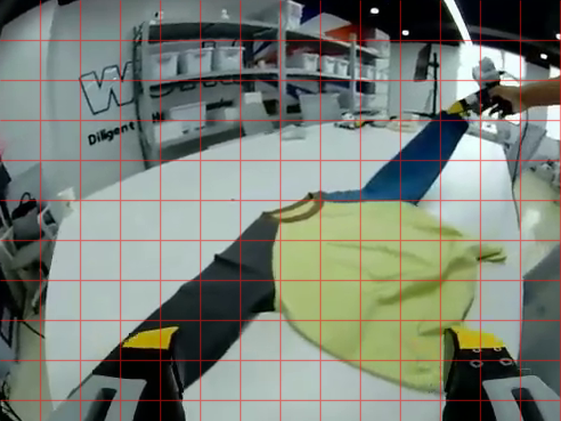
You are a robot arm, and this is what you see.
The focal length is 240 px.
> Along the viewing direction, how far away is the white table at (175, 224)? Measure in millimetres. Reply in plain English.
The distance between the lens and the white table at (175, 224) is 476 mm.
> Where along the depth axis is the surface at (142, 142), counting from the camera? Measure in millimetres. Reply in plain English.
The surface at (142, 142) appears at a camera distance of 2206 mm.
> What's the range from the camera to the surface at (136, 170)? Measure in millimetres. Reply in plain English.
Seen from the camera, the surface at (136, 170) lies at a depth of 2233 mm.
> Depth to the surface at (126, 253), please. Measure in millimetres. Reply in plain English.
Measured from the camera, the surface at (126, 253) is 391 mm away.
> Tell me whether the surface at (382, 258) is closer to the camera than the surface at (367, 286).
No
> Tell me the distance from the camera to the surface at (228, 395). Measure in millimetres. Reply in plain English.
The surface at (228, 395) appears at a camera distance of 175 mm.
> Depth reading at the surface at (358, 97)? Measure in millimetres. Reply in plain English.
In this image, the depth of the surface at (358, 97) is roughly 3772 mm.
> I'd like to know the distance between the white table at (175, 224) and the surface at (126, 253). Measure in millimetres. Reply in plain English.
The 3D distance between the white table at (175, 224) and the surface at (126, 253) comes to 125 mm.
